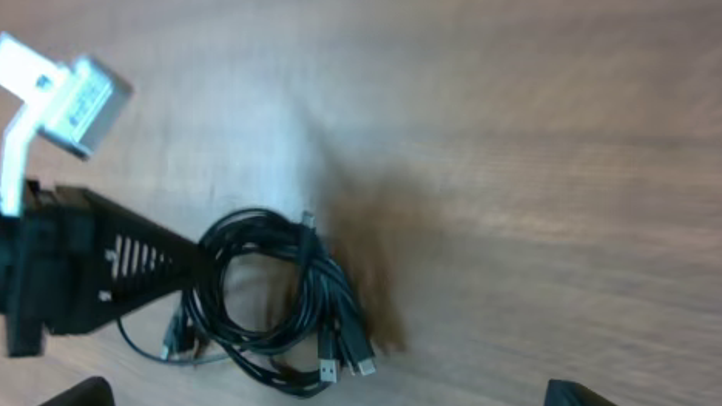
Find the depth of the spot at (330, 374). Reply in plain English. Maybe 27 cm.
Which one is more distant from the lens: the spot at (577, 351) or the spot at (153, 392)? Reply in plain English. My answer is the spot at (153, 392).
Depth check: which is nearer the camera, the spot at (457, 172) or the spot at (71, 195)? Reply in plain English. The closer one is the spot at (71, 195).
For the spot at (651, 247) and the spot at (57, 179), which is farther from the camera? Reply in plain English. I'd go with the spot at (57, 179).
